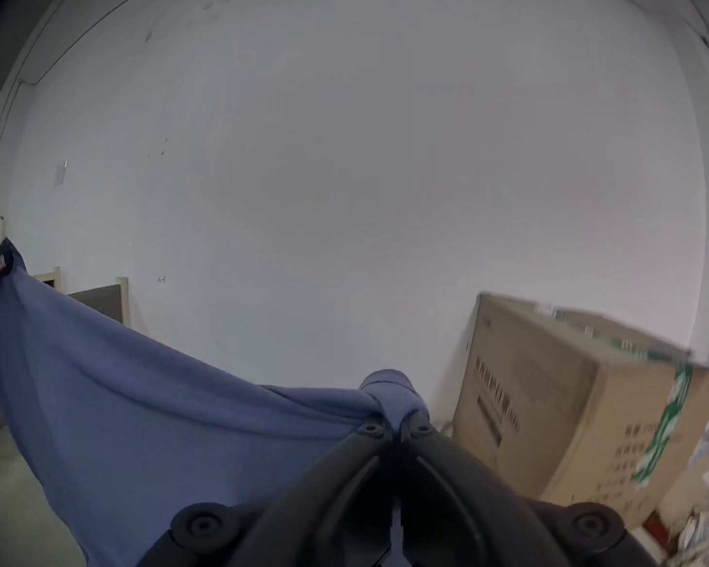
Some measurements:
Q: What is the depth value of the spot at pixel (605, 191)?
a: 18.4 cm
b: 45.1 cm
c: 28.8 cm
d: 70.4 cm
A: d
Q: I want to know how far the spot at pixel (615, 296) is from the camera.
a: 354.2 cm
b: 161.7 cm
c: 775.9 cm
d: 73.8 cm
A: d
Q: does the spot at pixel (302, 358) sit closer to the lens than the spot at pixel (453, 183) does
a: Yes
b: No
A: b
